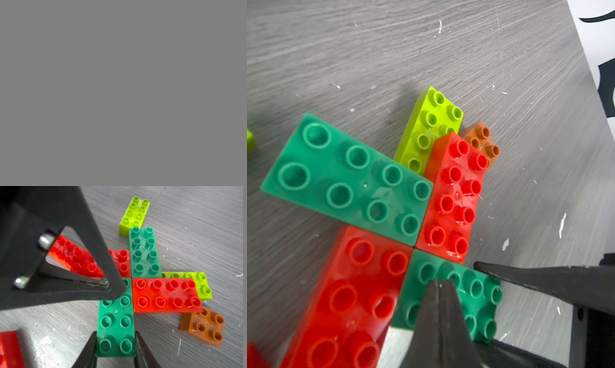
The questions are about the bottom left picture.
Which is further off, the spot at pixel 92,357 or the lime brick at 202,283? the lime brick at 202,283
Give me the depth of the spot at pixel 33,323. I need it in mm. 119mm
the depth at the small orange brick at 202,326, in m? 0.107m
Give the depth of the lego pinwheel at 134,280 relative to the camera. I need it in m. 0.102m
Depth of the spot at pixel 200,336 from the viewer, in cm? 10.6cm
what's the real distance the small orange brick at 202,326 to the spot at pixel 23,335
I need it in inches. 7.8in
